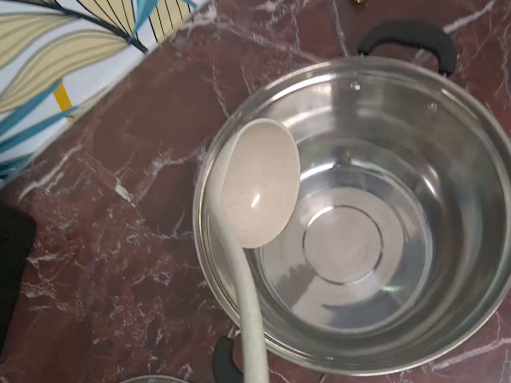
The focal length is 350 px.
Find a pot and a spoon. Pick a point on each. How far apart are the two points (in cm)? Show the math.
Pot: at (389, 267), depth ≈ 37.2 cm
Spoon: at (251, 192), depth ≈ 25.7 cm
Difference in the image plane ≈ 15.8 cm
Depth difference = 37.2 − 25.7 = 11.5 cm
Straight-line distance = √(difference in the image plane² + depth difference²) = √(15.8² + 11.5²) = 19.5 cm
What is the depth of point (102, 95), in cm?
54.4
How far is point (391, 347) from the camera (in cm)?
27.4
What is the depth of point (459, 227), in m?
0.32
